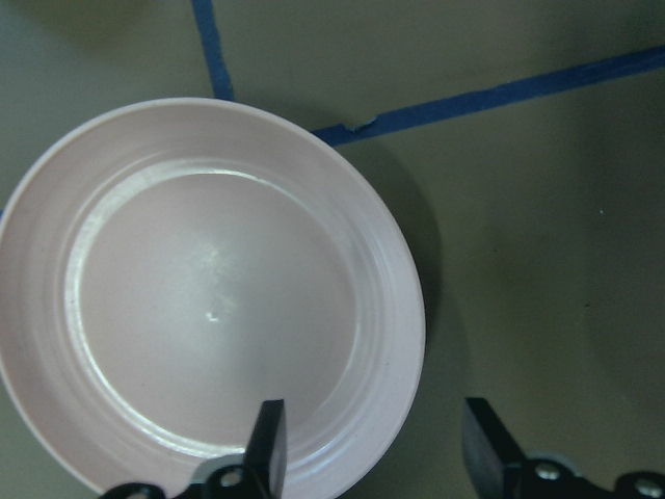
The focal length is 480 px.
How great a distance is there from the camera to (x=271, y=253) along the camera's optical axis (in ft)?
0.867

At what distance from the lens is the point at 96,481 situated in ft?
0.816

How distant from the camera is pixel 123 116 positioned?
21.9cm

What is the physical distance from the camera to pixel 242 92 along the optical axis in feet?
0.859

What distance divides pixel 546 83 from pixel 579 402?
175 mm

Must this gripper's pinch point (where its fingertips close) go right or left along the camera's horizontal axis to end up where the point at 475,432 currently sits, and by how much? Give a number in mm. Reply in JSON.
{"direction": "right", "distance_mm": 29}

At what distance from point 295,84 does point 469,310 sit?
155mm

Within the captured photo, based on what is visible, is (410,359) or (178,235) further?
(178,235)

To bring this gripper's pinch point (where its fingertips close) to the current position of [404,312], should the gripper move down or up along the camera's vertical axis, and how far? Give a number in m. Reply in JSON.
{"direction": "up", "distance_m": 0.025}

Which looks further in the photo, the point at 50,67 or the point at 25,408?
the point at 50,67

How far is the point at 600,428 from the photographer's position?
0.269 meters

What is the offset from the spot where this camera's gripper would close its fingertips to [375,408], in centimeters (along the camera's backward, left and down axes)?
(-9.7, -0.9, 2.7)

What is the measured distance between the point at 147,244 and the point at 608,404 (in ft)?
0.889

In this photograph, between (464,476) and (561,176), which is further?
(464,476)

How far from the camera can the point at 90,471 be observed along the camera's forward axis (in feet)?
0.822

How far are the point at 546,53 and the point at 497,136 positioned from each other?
48mm

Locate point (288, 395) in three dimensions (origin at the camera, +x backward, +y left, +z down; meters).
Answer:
(-0.272, 0.028, 0.083)

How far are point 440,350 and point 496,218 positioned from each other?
0.258 feet

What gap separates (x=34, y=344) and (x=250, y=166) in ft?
0.485

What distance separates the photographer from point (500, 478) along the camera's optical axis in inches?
4.70

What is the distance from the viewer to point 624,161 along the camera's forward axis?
9.86 inches

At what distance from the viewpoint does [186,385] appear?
0.275 meters

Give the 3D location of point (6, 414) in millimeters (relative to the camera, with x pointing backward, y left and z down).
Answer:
(-302, 209, 105)

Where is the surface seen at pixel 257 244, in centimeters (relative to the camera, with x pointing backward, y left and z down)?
(-26.4, 4.4, -0.2)

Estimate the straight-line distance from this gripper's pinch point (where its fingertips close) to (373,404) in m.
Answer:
0.101
